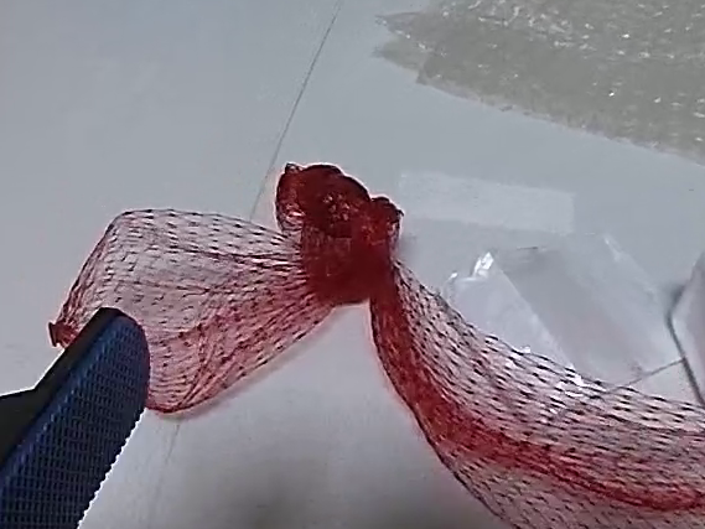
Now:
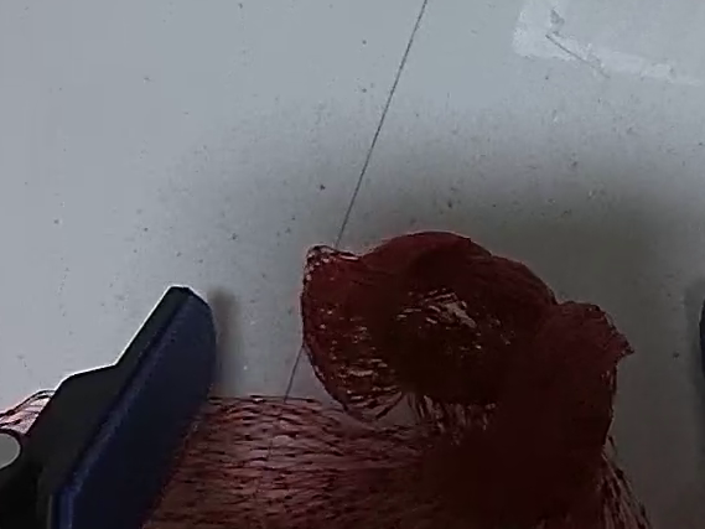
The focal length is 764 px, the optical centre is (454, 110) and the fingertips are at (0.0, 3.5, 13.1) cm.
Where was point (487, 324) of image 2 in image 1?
[347, 202]
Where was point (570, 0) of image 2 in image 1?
[364, 102]
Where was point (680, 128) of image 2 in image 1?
[414, 155]
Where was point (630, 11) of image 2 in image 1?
[398, 105]
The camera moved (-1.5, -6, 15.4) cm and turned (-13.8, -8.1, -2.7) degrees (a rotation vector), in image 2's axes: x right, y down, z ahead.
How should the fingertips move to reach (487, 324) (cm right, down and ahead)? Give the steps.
In image 1: (347, 202)
Lens distortion: small
Corrected for the turn = (347, 202) rotated by (13.8, 8.1, 2.7) degrees = (456, 14)
Disparity in y = 14 - 324 = -310 px
Pixels from centre = 14 - 110 = -96 px
Depth = (focal length * move down - pixels from centre * move ahead) / disparity = (764 * (-6) - (-96) * 15.4) / (-310) = (-4584 - (-1478.4)) / (-310) = -3105.6 / (-310) = 10.0 cm
Right of the camera = (x - centre x) * depth / focal length = (487 - 454) * 10.0 / 764 = 0.4 cm
Down from the camera = (y - centre y) * depth / focal length = (324 - 110) * 10.0 / 764 = 2.8 cm
From the fingertips = (right, down, depth) - fingertips = (0.4, 2.8, 10.0) - (0.0, 3.5, 13.1) = (0.4, -0.7, -3.1) cm
Is that point where the fingertips would close? maybe
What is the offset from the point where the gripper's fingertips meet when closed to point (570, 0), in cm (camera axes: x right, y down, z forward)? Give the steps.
In image 1: (364, 102)
Lens distortion: small
Corrected for the turn = (364, 102) rotated by (13.8, 8.1, 2.7) degrees = (477, -88)
Disparity in x = 477 - 570 = -93 px
Pixels from centre = 477 - 454 = 23 px
Depth = (focal length * move right - pixels from centre * move ahead) / disparity = (764 * (-1.5) - 23 * 15.4) / (-93) = (-1146 - 354.2) / (-93) = -1500.2 / (-93) = 16.1 cm
Right of the camera = (x - centre x) * depth / focal length = (570 - 454) * 16.1 / 764 = 2.4 cm
Down from the camera = (y - centre y) * depth / focal length = (0 - 110) * 16.1 / 764 = -2.3 cm
From the fingertips = (right, down, depth) - fingertips = (2.4, -2.3, 16.1) - (0.0, 3.5, 13.1) = (2.4, -5.8, 3.0) cm
Is that point where the fingertips would close? no
